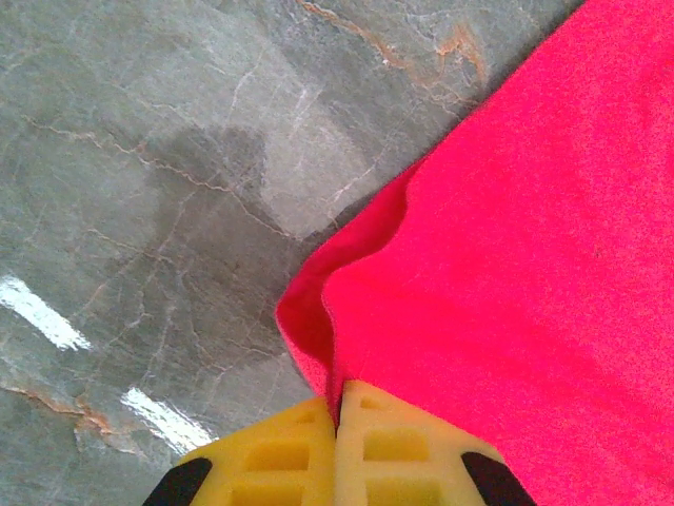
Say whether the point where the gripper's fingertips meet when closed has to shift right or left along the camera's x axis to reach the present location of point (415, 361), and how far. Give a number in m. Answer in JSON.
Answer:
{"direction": "right", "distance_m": 0.026}

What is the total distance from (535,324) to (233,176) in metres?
0.11

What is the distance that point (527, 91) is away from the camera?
128 millimetres

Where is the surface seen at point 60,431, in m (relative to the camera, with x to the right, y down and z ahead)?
(-0.073, 0.048, 0.111)

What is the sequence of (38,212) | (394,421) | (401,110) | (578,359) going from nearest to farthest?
(394,421) < (38,212) < (401,110) < (578,359)

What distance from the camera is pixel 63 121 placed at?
0.320ft

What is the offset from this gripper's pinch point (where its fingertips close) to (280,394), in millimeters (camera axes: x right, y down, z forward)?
(-17, 8, 33)

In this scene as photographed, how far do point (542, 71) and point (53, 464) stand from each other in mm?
183

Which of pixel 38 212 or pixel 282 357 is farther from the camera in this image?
pixel 282 357

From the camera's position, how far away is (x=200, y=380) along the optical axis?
11.8 cm

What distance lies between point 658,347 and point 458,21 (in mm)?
146

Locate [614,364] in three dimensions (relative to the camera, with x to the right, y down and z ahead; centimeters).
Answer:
(10.8, 4.2, 15.7)

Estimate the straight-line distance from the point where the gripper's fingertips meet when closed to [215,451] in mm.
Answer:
34

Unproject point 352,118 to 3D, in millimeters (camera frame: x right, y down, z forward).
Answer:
(6, -38, 116)

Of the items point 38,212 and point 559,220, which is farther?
point 559,220

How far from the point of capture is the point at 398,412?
78 mm

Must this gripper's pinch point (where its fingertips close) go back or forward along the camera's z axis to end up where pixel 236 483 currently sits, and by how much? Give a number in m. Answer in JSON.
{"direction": "back", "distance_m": 0.035}

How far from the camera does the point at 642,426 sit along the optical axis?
6.50 inches

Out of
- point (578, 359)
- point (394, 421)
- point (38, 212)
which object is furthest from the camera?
point (578, 359)

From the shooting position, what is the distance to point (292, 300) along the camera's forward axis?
120 millimetres

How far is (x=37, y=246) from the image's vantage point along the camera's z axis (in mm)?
101

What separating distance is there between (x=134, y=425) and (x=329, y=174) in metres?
0.09

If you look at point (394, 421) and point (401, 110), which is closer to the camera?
point (394, 421)

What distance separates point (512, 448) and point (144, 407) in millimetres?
127

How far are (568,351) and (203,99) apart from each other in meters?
0.15

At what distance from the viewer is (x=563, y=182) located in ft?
0.45

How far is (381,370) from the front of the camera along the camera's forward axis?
0.13 m
